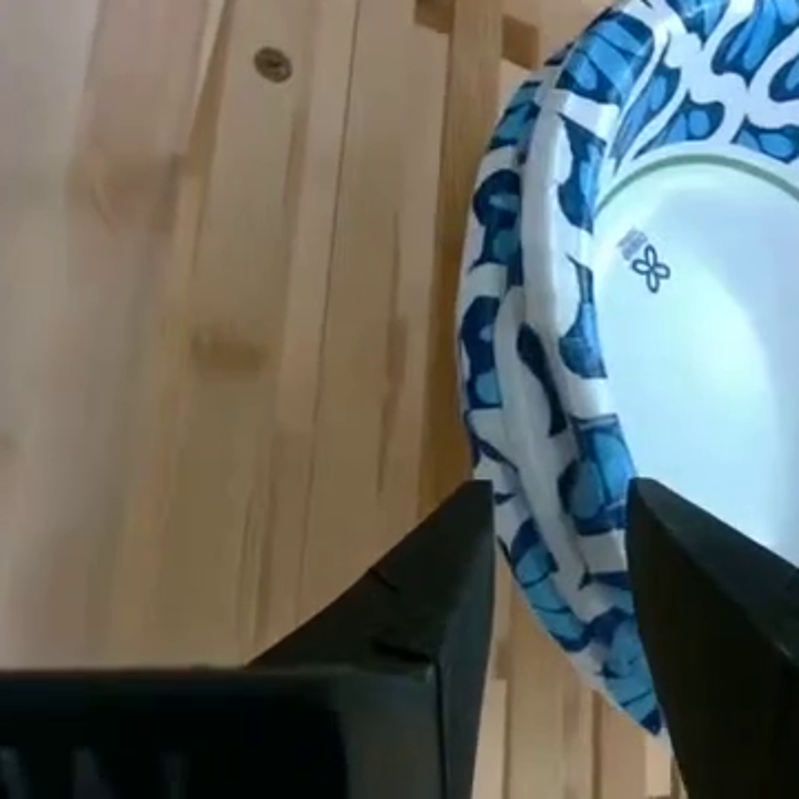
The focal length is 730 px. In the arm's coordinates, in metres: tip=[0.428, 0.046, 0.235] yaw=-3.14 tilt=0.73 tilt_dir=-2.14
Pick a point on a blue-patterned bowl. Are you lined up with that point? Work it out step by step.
Blue-patterned bowl: pixel (700, 89)
Where the gripper would land if lowered straight down: (521, 528)
Error right in the image ≈ 0.054 m
Error up in the image ≈ 0.110 m
Image right, in the arm's axes = (cos(yaw), sin(yaw)) = (cos(-3.14), sin(-3.14)) = (-1.000, -0.002)
Image up, in the arm's axes = (-sin(yaw), cos(yaw)) = (0.002, -1.000)
Move = error right × image right + error up × image up = 0.054 × (-1.000, -0.002) + 0.110 × (0.002, -1.000) = (-0.054, -0.110) m
Target = tip + move = (0.428, 0.046) + (-0.054, -0.110) = (0.374, -0.064) m
Distance to move = √((-0.054)² + (-0.110)²) = 0.123 m
Lined up (within 0.02 m)? 0.123 ≥ 0.02, so no
